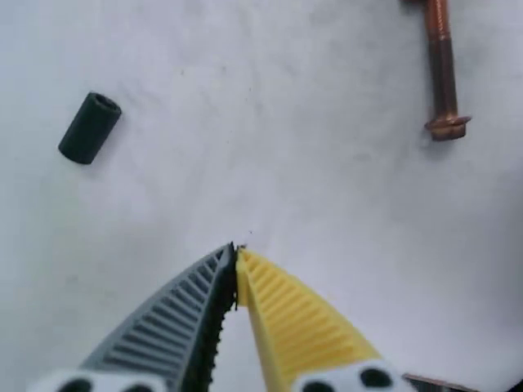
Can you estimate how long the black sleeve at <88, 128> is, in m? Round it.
~0.04 metres
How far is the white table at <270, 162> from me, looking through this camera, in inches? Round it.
~8 inches
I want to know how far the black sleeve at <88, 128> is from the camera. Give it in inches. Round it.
~8 inches
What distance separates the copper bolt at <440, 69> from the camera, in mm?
~182 millimetres
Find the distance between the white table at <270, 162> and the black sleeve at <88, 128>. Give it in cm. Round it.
~10 centimetres
